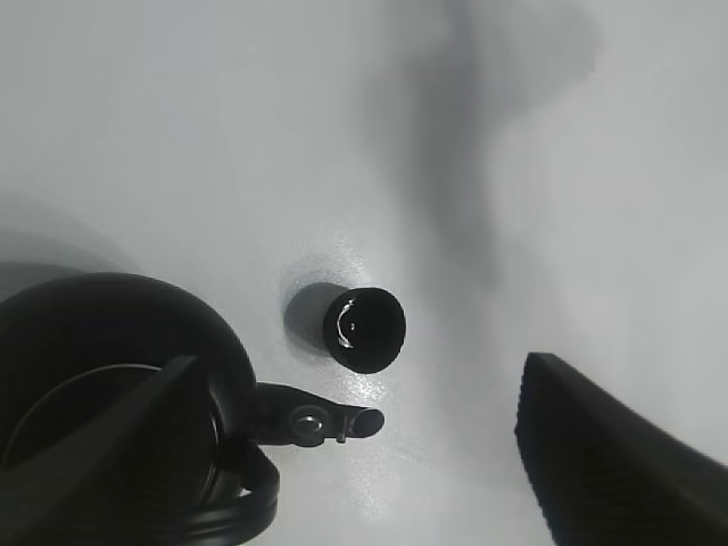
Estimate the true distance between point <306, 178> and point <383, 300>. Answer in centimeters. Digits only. 8.9
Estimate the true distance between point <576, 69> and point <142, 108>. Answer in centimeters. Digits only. 32.2
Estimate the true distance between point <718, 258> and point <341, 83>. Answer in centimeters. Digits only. 37.7
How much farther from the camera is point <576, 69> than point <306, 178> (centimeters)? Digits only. 9.6
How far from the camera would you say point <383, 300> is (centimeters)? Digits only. 34.5
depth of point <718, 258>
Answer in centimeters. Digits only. 50.3
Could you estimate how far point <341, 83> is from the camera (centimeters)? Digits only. 35.8
